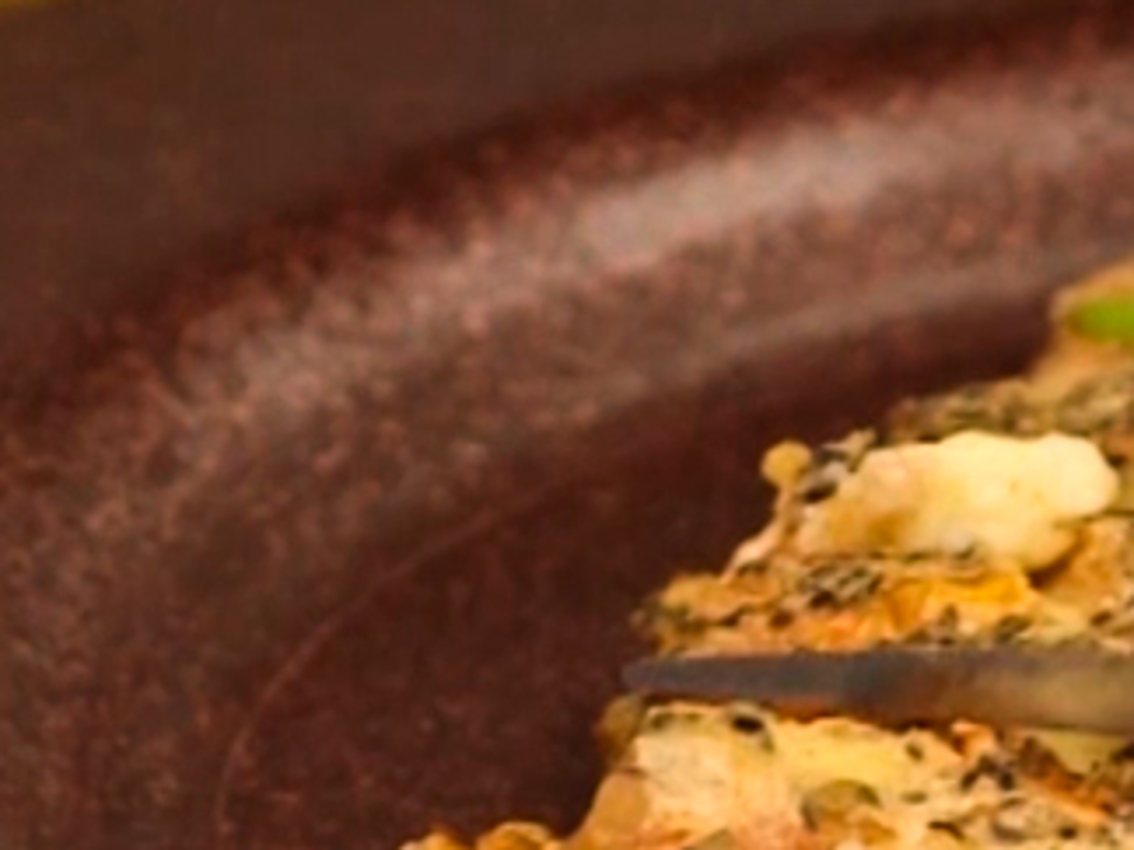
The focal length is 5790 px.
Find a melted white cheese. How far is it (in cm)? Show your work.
Location: (967, 501)
Edge pixels: (803, 522), (1118, 484)
Apparent size = sqrt((1118 - 803)^2 + (522 - 484)^2) = 317 px
Real size: about 2.2 cm
Distance = focal length * real size / apparent size = 5790 * 2.2 / 317 = 40.2 cm
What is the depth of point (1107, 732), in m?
0.375
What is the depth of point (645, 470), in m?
0.461
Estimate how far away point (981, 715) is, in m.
0.378
